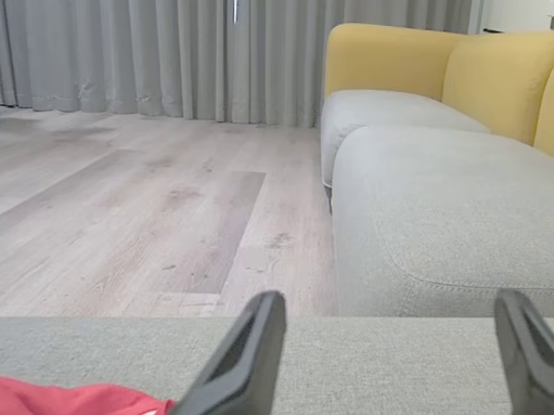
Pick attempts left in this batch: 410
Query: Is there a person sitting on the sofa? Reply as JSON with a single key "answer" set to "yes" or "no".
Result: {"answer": "no"}
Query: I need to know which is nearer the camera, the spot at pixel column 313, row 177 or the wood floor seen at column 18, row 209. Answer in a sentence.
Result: Looking at the spot at pixel column 313, row 177 and the wood floor seen at column 18, row 209, the camera sits closer to the wood floor seen at column 18, row 209.
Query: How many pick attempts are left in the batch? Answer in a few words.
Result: 410 pick attempts
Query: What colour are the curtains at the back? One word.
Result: Grey
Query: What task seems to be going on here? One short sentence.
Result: The gripper seems to be reaching toward a red item on a grey fabric surface.
